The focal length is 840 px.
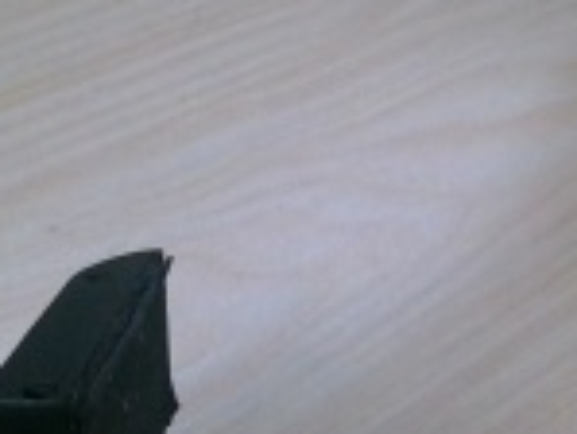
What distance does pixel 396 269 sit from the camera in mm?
188

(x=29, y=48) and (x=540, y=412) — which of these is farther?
(x=29, y=48)

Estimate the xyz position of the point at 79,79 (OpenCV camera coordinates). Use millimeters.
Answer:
(-53, -35, 218)

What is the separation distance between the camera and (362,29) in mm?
228

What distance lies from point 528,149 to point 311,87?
56 millimetres

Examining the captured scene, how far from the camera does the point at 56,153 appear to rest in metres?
0.206

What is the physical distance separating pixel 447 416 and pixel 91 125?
0.110 m

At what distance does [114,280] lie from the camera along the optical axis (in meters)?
0.097

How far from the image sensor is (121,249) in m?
0.191

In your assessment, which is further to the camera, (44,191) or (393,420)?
(44,191)

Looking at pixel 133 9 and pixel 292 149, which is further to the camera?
pixel 133 9

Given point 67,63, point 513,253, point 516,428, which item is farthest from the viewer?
point 67,63

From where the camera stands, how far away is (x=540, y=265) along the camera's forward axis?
189mm

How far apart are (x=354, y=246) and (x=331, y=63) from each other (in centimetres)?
5.5

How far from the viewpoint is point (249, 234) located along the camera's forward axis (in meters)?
0.193

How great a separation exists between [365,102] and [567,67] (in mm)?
55

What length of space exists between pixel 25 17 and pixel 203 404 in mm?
121

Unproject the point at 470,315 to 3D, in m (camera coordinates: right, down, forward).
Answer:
(0.040, 0.022, 0.182)

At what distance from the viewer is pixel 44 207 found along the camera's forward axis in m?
0.197

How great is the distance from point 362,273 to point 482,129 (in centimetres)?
5.2

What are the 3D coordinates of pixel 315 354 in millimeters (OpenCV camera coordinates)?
(6, 29, 177)

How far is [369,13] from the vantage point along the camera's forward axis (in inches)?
9.12

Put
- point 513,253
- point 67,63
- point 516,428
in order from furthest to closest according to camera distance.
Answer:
point 67,63 → point 513,253 → point 516,428
